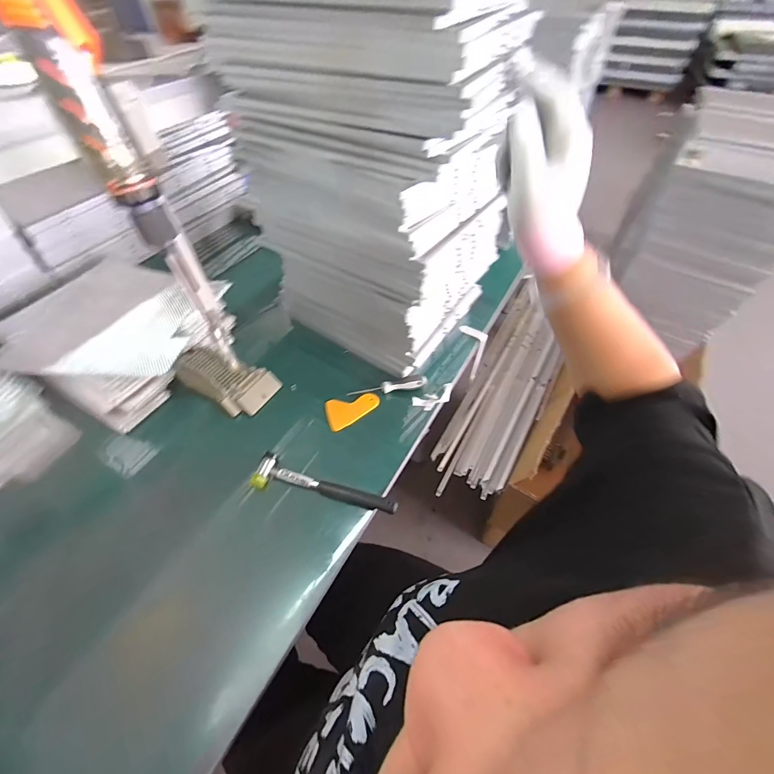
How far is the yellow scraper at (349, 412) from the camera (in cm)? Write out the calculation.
Endpoints: (326, 416), (380, 403)
Actual size ≈ 10.9 cm
Apparent size = √((380 − 326)² + (416 − 403)²) = 56 px
Focal length ≈ 370 px
Depth = focal length × actual size ÷ apparent size = 370 × 10.9 ÷ 56 = 72.0 cm
